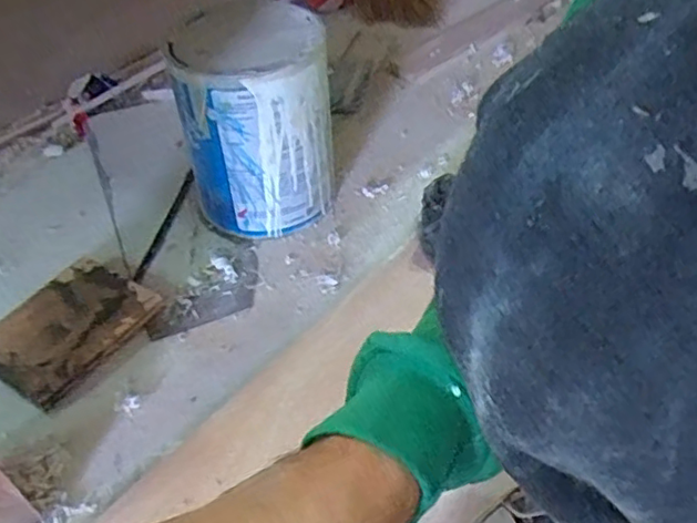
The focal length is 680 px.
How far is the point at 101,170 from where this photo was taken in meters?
0.895

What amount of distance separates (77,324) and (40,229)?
0.656 ft

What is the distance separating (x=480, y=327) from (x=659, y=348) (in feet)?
0.148

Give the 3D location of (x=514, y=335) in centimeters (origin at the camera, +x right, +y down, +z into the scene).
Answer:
(3.8, 1.7, 15.7)

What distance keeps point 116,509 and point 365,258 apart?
36.1cm

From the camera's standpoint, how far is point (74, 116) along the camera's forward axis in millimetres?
966

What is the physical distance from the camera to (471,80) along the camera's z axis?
1011 mm

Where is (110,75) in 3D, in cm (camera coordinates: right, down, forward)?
(-35.6, -27.7, 103.5)

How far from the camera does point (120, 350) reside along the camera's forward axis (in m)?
0.669

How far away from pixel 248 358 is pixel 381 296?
5.75 inches

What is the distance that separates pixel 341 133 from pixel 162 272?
1.056 feet

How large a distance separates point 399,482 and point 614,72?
0.172 m

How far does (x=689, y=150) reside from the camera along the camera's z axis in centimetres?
12.6

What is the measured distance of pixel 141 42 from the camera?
1.056 meters

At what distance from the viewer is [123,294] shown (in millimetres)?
702

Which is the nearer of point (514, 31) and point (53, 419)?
point (53, 419)

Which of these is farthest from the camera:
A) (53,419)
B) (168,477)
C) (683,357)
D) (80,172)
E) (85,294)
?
(80,172)

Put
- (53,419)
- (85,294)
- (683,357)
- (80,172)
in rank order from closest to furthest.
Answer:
(683,357), (53,419), (85,294), (80,172)

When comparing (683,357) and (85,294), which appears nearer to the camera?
(683,357)

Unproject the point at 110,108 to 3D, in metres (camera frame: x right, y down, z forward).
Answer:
(-0.343, -0.221, 0.995)

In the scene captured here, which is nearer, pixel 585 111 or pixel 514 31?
pixel 585 111

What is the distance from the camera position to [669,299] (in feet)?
0.428

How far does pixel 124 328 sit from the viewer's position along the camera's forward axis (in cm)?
67.5
